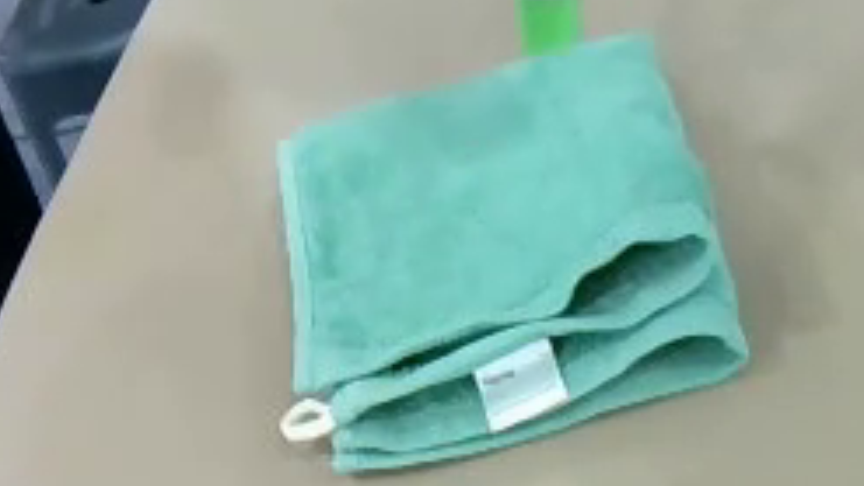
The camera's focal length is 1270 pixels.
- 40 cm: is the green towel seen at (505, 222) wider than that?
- No.
